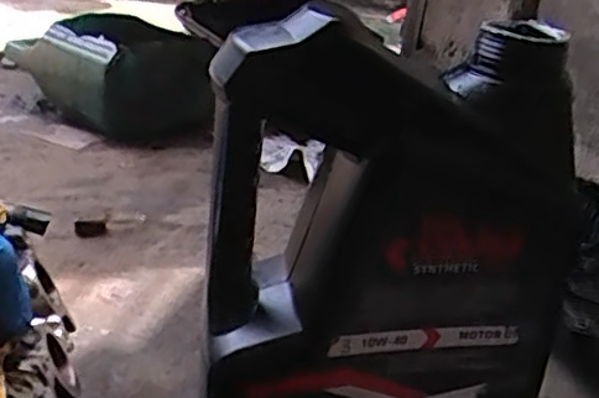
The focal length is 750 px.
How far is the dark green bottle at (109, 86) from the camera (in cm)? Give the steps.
Opposite edges: (4, 53), (213, 53)
Physical size ≈ 28.8 cm
Apparent size = 213 − 4 = 209 px
Depth = focal length × physical size / apparent size = 750 × 28.8 / 209 = 103.3 cm
